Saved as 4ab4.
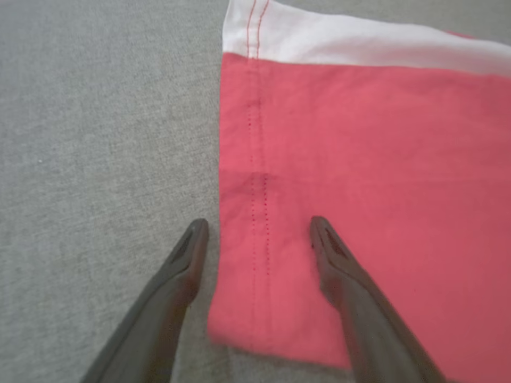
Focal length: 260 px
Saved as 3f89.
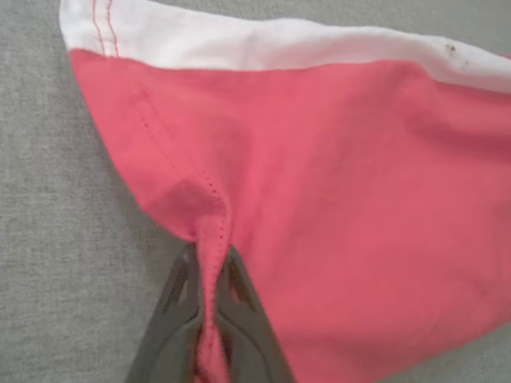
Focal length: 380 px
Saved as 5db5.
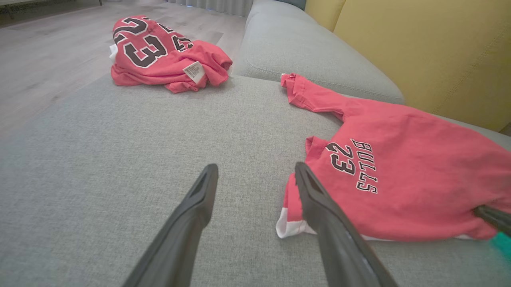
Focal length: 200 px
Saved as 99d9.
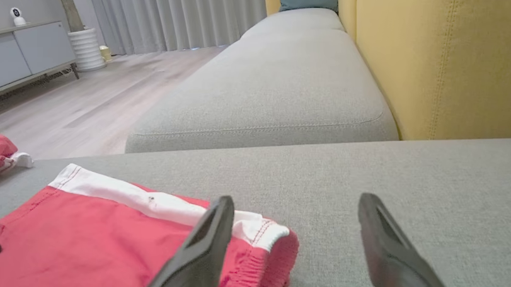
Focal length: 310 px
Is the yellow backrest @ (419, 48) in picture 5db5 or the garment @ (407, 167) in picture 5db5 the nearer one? the garment
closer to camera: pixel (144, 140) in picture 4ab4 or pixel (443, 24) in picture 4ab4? pixel (144, 140) in picture 4ab4
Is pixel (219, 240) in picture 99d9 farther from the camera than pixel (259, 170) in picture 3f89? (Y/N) N
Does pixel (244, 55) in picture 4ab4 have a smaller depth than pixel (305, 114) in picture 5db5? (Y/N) Y
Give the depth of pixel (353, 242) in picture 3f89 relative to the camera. about 14.6 cm
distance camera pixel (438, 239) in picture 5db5 about 17.0 cm
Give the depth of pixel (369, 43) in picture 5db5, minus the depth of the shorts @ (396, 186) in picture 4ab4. 81.9 cm
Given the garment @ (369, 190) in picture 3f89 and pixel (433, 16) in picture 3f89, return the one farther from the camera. pixel (433, 16) in picture 3f89
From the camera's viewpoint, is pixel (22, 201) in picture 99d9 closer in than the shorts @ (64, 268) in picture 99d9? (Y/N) N
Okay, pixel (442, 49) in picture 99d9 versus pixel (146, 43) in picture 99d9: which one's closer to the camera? pixel (442, 49) in picture 99d9
